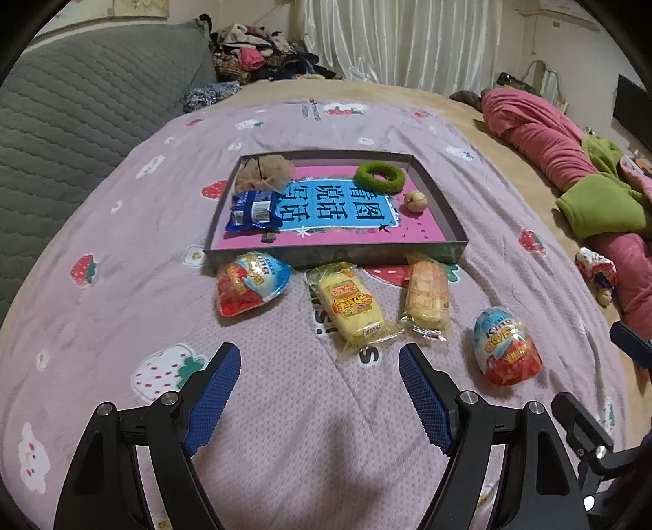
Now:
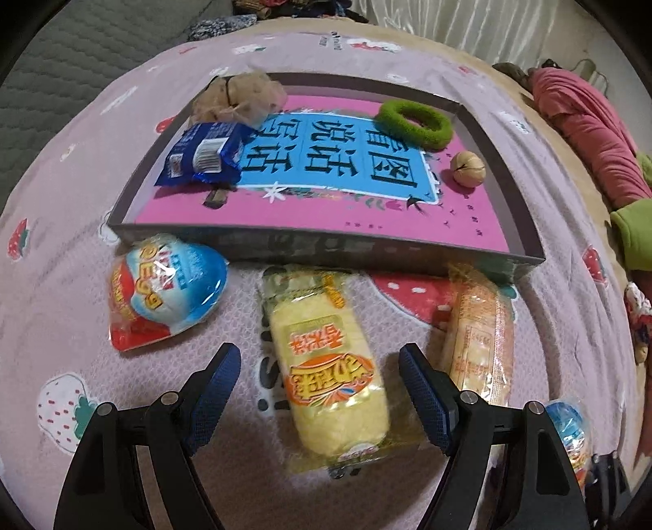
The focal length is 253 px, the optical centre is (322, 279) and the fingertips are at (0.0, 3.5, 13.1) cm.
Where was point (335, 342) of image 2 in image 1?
[352, 289]
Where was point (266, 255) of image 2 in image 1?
[306, 263]
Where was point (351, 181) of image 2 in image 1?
[345, 221]
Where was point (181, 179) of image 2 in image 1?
[243, 226]
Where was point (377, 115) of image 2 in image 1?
[354, 176]
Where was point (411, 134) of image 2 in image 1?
[378, 186]
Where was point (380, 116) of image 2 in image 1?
[357, 177]
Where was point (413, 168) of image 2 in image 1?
[381, 208]
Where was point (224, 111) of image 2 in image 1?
[259, 182]
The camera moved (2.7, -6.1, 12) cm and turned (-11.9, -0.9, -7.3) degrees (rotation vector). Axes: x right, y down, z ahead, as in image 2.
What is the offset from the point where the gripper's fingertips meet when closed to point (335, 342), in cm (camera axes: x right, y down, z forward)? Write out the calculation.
Match in image 1: (352, 289)
Lens distortion: small
Corrected for the turn = (352, 289) rotated by (11.9, 0.9, 7.3) degrees = (358, 240)
Disparity in y = 240 - 342 = -102 px
Pixels from centre = 240 - 279 = -39 px
Depth = (focal length * move down - pixels from centre * move ahead) / disparity = (253 * (-6.1) - (-39) * 12) / (-102) = (-1543.3 - (-468)) / (-102) = -1075.3 / (-102) = 10.5 cm
Right of the camera = (x - centre x) * depth / focal length = (335 - 322) * 10.5 / 253 = 0.5 cm
Down from the camera = (y - centre y) * depth / focal length = (342 - 279) * 10.5 / 253 = 2.6 cm
From the fingertips = (right, down, depth) - fingertips = (0.5, 2.6, 10.5) - (0.0, 3.5, 13.1) = (0.5, -0.9, -2.6) cm
Is that point where the fingertips would close? maybe
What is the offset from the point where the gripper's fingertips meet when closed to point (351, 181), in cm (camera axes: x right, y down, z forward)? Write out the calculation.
Match in image 1: (345, 221)
Lens distortion: too large to triangulate
Estimated depth ≈ 17.7 cm
Right of the camera ≈ 2.1 cm
Down from the camera ≈ -7.3 cm
From the fingertips = (right, down, depth) - fingertips = (2.1, -7.3, 17.7) - (0.0, 3.5, 13.1) = (2.1, -10.8, 4.6) cm
Is that point where the fingertips would close? no
